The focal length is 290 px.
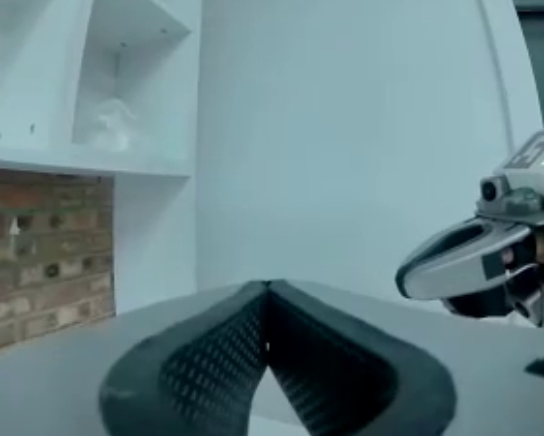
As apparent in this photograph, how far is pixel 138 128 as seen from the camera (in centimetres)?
47.4

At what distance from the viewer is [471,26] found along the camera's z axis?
62.7 cm

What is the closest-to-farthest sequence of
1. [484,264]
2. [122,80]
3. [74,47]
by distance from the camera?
[484,264] < [74,47] < [122,80]

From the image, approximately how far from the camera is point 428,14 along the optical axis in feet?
2.17

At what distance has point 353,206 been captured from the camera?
80.8 cm

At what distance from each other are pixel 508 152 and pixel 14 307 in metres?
1.23

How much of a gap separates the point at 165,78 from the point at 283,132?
15.49 inches

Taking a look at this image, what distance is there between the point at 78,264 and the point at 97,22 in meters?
0.58

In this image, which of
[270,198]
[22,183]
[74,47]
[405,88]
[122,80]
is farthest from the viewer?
[270,198]

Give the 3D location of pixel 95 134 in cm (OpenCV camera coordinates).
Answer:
(-29.1, -12.5, 42.2)

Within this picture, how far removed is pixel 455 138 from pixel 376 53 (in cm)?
32.9

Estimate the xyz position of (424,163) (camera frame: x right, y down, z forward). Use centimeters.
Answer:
(41.1, -13.0, 73.2)

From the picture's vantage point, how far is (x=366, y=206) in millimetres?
795

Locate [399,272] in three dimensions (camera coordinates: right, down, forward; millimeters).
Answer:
(101, 46, 231)

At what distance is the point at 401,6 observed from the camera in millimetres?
682

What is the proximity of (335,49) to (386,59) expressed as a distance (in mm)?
154

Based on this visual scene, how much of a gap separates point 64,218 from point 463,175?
1016 mm

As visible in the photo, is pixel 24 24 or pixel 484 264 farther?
pixel 24 24

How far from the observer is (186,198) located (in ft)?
1.97

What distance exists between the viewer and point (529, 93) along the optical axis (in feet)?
1.96

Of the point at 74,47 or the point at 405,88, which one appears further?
the point at 405,88

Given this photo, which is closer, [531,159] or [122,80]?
[531,159]

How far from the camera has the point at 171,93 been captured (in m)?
0.57
